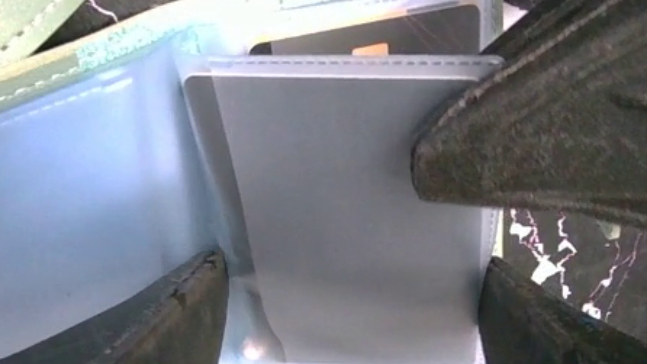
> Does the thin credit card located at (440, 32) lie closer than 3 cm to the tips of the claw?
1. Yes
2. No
2. No
